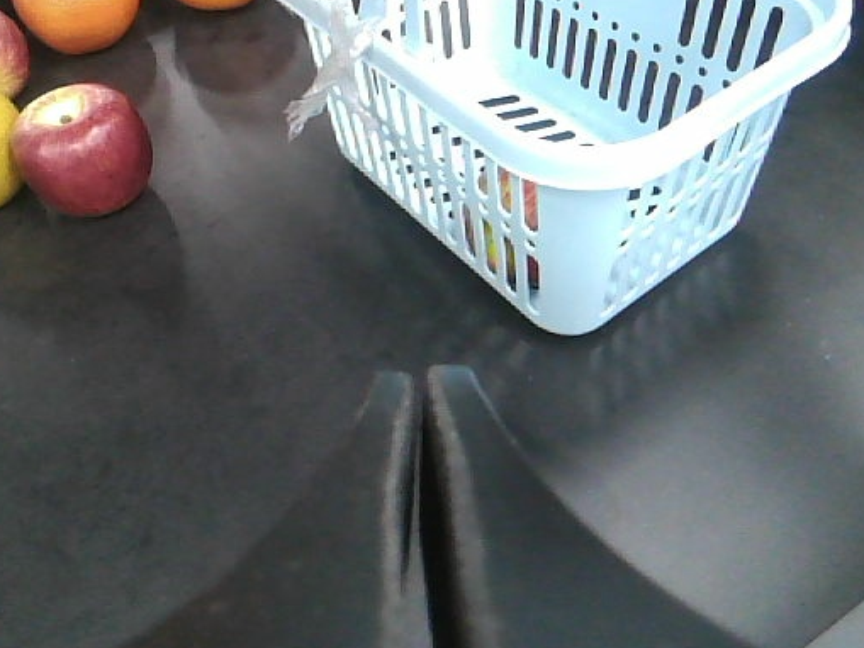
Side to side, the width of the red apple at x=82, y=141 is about 7.6 centimeters.
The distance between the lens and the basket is 56.2 centimeters.
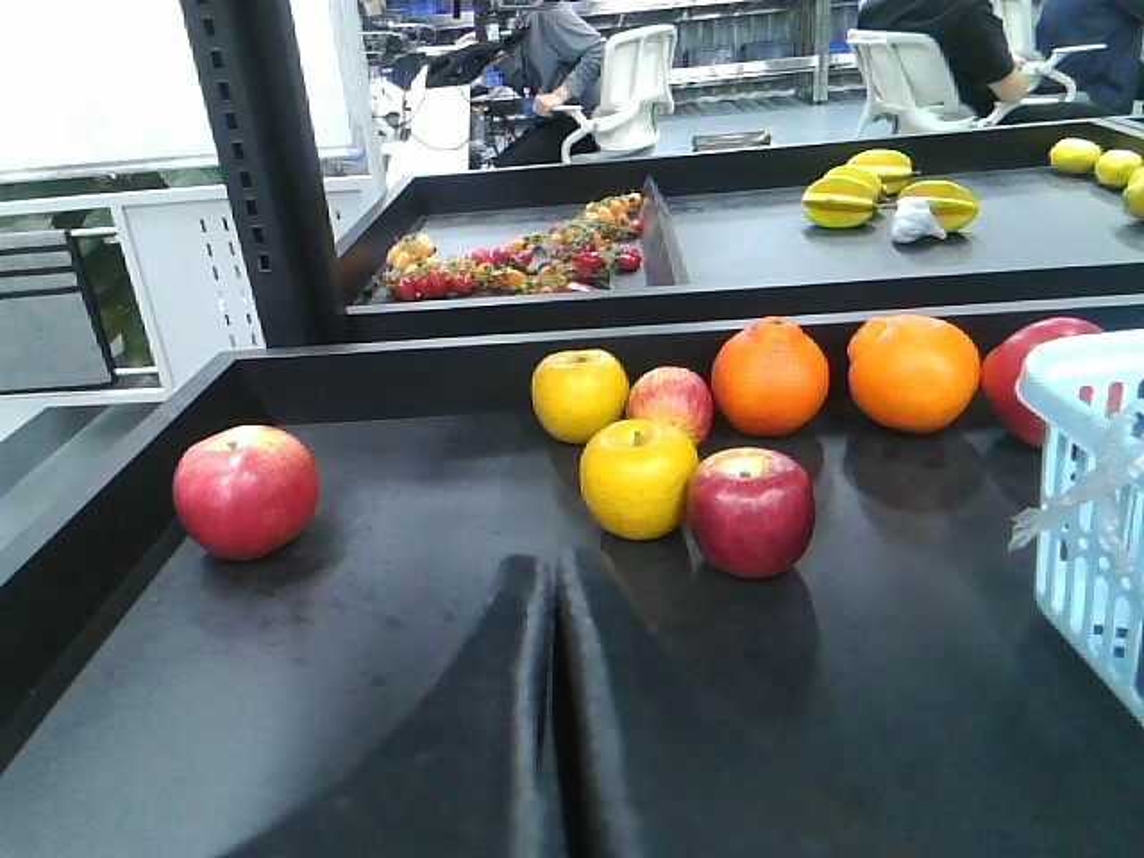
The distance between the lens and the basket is 47.2 centimeters.
